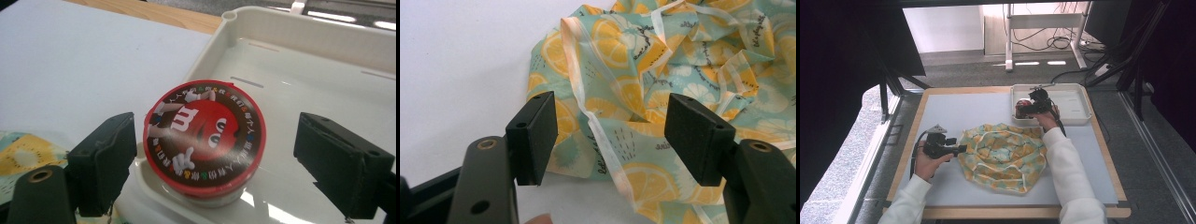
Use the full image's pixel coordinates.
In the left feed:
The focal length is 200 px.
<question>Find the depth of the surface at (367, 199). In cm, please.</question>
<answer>6.3 centimeters.</answer>
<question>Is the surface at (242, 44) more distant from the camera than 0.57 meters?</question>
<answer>No.</answer>
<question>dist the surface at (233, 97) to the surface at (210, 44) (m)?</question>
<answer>0.088 meters.</answer>
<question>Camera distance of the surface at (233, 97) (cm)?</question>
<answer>12.7 centimeters.</answer>
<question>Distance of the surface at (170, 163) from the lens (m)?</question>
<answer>0.111 meters.</answer>
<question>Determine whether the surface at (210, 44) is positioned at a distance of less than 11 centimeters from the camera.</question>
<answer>No.</answer>
